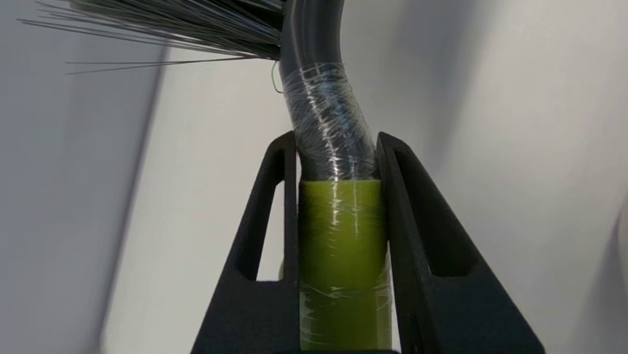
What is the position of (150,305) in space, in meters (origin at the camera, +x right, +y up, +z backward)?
(-0.130, -0.102, -0.335)

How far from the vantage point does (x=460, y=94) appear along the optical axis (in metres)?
0.212

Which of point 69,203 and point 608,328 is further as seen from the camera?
point 69,203

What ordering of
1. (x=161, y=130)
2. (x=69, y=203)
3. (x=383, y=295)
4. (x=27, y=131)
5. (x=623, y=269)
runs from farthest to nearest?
(x=161, y=130) → (x=69, y=203) → (x=27, y=131) → (x=623, y=269) → (x=383, y=295)

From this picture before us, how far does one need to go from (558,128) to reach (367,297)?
141 millimetres

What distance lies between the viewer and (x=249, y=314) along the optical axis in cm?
7.3

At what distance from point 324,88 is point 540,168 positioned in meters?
0.133

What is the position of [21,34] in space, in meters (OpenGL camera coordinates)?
(-0.166, 0.081, -0.235)

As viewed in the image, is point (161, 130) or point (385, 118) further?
point (161, 130)

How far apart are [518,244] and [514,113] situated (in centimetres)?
6.2

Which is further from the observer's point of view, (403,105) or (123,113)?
(123,113)

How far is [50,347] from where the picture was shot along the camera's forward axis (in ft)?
1.078

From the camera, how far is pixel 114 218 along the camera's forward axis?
34.0cm

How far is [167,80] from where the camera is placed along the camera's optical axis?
0.323 m

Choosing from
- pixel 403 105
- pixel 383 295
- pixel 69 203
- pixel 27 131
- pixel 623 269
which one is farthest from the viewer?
pixel 69 203

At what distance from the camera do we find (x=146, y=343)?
0.339m

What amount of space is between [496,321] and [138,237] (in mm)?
323

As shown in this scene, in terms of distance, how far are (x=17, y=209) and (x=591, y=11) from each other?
0.338 metres

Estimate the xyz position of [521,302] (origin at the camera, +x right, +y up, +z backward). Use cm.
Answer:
(9.7, -5.9, -20.0)

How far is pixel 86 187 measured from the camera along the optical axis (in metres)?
0.306

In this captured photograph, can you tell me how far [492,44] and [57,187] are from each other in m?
0.285

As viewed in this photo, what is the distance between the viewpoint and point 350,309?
0.330ft

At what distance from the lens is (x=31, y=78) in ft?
0.811
